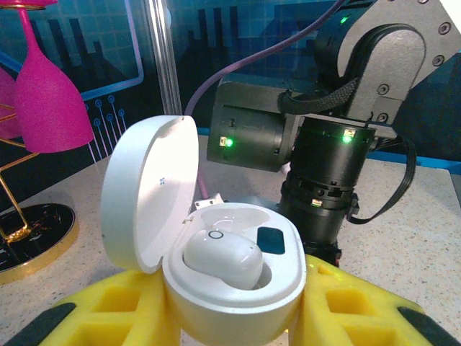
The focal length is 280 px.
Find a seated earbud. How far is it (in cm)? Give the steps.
Position in the image: (223, 255)
Edge pixels: (188, 240), (260, 271)
Size in pixels = √((260 - 188)² + (271 - 240)²) = 78 px
Actual size ≈ 1.9 cm
Depth = focal length × actual size / size in pixels = 280 × 1.9 / 78 = 6.8 cm
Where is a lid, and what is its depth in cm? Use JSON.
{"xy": [151, 173], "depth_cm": 8.4}
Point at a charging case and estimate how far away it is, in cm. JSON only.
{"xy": [148, 225], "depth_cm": 7.9}
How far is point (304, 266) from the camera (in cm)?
7.3
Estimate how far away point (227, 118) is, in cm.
19.8
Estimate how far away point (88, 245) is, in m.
0.404
